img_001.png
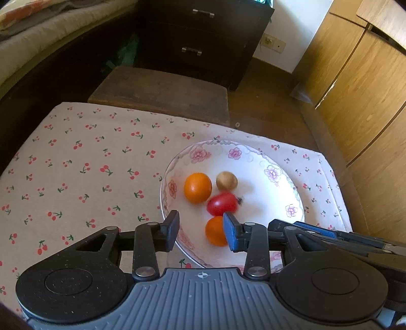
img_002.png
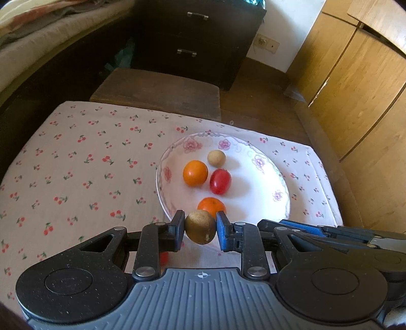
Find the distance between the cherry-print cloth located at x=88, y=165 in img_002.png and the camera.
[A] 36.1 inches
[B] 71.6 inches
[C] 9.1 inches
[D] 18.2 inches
[C] 9.1 inches
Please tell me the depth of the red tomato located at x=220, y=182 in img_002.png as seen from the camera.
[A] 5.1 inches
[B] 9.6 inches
[B] 9.6 inches
